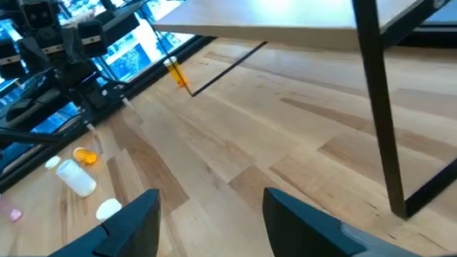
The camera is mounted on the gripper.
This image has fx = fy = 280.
<question>Is the placed bottle at (72, 173) more than 1 centimetre in width? Reply YES or NO.</question>
<answer>YES</answer>
<question>How far does the placed bottle at (72, 173) extend at its longest, in centimeters? No need to be exact. Write numbers in words.</question>
<answer>six centimetres</answer>
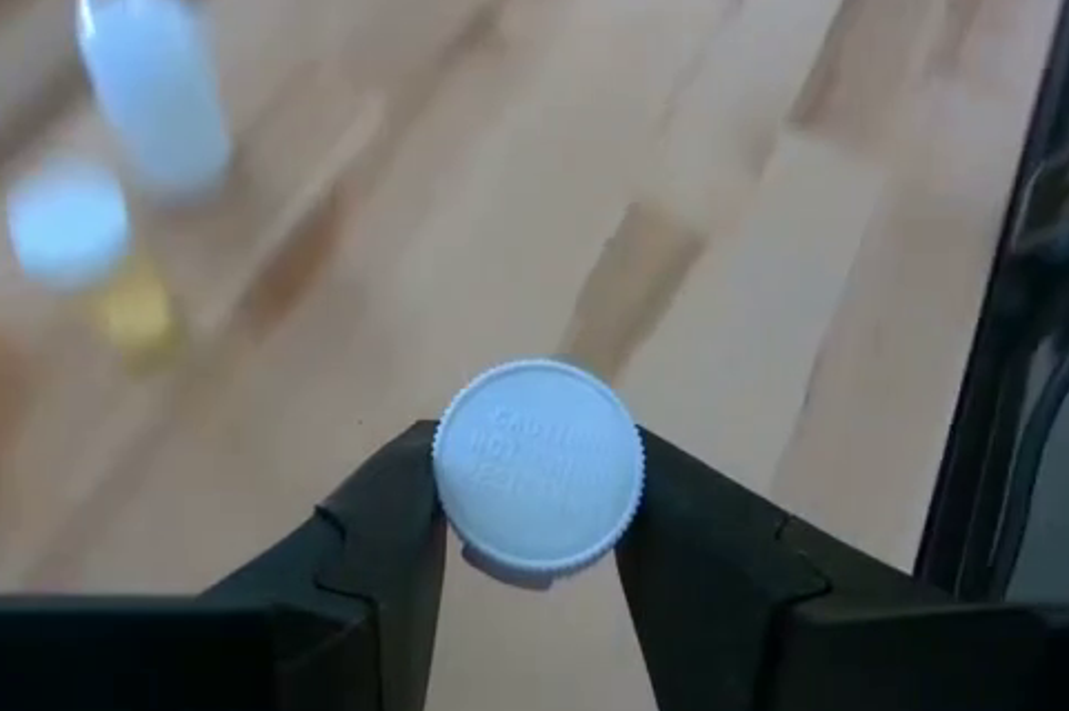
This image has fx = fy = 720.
<question>Is the white cap at (541, 463) more than 1.5 centimetres in width? Reply YES or NO.</question>
<answer>YES</answer>
